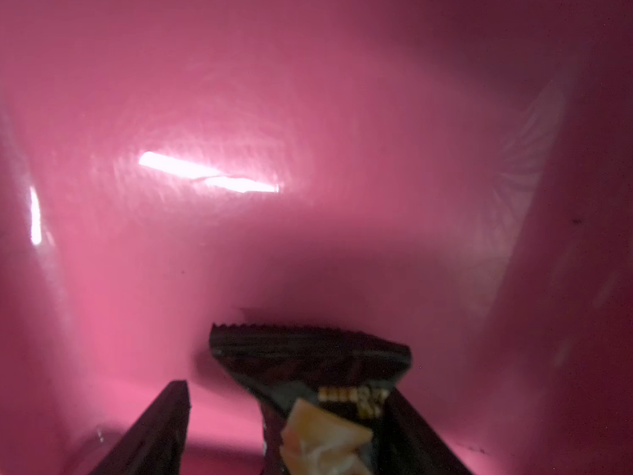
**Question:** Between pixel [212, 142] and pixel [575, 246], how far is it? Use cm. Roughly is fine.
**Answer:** 9 cm

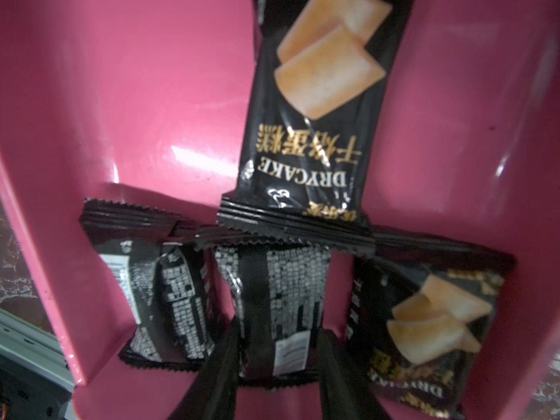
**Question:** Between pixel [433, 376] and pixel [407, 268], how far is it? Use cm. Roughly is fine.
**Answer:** 4 cm

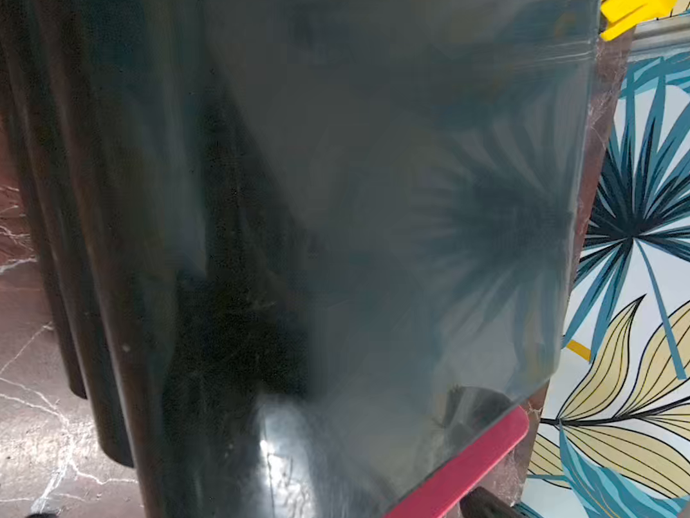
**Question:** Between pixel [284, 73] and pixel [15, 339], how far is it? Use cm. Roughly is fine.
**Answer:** 21 cm

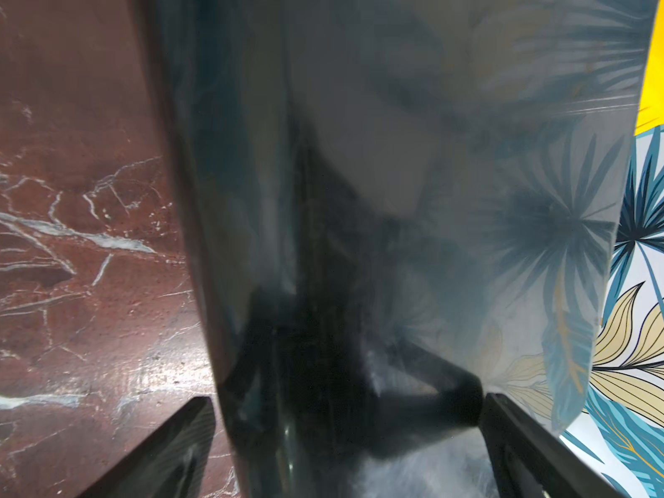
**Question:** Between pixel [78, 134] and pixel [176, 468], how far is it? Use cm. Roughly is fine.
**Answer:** 19 cm

